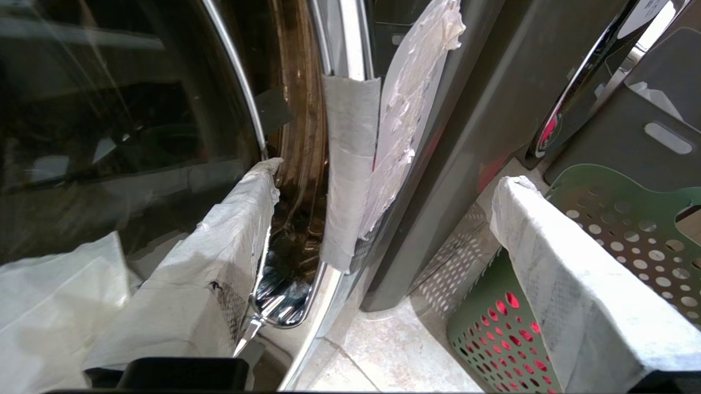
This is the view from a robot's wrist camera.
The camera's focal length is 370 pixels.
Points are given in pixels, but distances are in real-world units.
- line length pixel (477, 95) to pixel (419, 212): 0.146 m.
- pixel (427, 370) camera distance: 0.620 m.
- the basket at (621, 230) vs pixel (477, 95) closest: Pixel (477, 95).
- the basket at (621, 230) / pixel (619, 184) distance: 0.074 m.
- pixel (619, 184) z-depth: 0.506 m.
